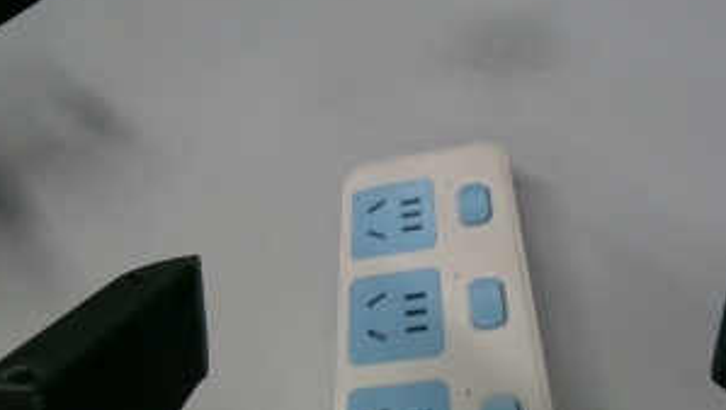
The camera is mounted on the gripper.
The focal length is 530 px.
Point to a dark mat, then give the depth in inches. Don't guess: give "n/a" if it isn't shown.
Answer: n/a
